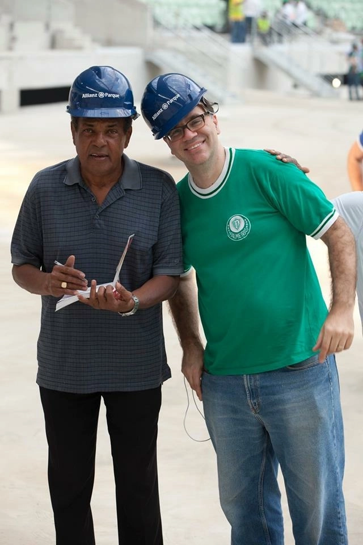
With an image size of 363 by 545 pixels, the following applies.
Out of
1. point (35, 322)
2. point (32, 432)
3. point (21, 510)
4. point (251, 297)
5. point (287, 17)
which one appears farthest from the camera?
point (287, 17)

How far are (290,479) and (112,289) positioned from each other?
101 centimetres

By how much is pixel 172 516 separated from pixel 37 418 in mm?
1504

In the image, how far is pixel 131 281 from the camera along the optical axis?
3.34m

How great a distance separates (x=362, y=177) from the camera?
6250 mm

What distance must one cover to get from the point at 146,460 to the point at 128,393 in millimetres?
310

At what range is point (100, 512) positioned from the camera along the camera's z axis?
4.65 meters

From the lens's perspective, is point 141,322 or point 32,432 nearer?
point 141,322

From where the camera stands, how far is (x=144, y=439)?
3471 mm

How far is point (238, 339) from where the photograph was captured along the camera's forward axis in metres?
3.24

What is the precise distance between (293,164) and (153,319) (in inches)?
31.9

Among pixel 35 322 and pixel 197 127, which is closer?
pixel 197 127

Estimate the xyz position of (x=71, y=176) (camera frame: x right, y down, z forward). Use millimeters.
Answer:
(-416, -365, 3303)

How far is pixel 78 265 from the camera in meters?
3.29

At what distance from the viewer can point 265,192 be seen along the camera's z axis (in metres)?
3.17

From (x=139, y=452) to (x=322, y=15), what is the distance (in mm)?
40617

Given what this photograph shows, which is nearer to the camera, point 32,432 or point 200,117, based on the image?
point 200,117

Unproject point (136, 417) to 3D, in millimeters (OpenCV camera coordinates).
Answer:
(-175, 571, 3430)

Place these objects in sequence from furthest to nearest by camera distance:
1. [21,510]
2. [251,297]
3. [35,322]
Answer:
[35,322]
[21,510]
[251,297]

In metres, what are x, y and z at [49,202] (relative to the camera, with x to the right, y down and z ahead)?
(-0.50, -0.27, 3.30)

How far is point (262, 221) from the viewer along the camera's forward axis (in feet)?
10.4

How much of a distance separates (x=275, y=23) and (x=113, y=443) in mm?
34660

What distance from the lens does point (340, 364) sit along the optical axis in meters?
6.85
